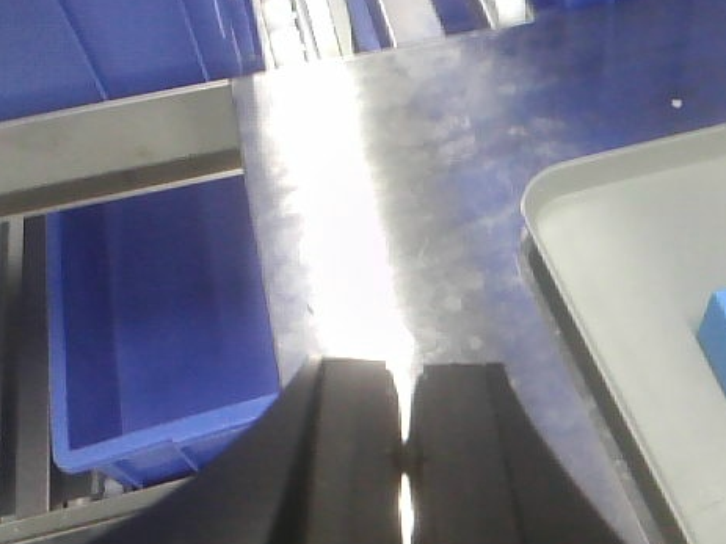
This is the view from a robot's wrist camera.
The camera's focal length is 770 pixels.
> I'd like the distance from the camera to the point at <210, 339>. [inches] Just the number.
40.8
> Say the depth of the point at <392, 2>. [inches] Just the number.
21.6
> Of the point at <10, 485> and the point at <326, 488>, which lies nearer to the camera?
point at <326, 488>
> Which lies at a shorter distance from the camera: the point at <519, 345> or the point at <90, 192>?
point at <519, 345>
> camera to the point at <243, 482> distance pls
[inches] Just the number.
3.4
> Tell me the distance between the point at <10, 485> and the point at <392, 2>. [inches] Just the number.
31.4
